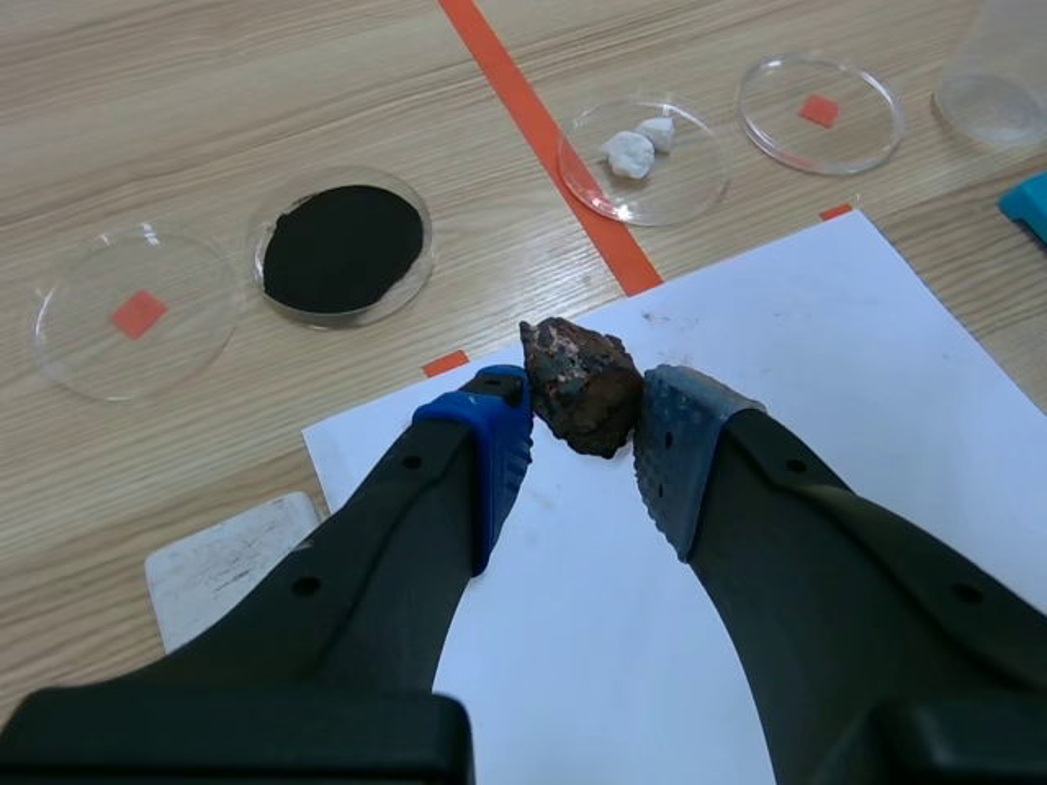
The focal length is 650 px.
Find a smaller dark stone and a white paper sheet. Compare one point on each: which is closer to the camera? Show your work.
Smaller dark stone: pixel (586, 383), depth ≈ 14.4 cm
White paper sheet: pixel (591, 663), depth ≈ 23.3 cm
Depths: 14.4 < 23.3
Closer to the camera: smaller dark stone
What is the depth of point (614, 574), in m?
0.25
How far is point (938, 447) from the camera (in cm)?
27.5
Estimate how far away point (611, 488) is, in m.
0.26
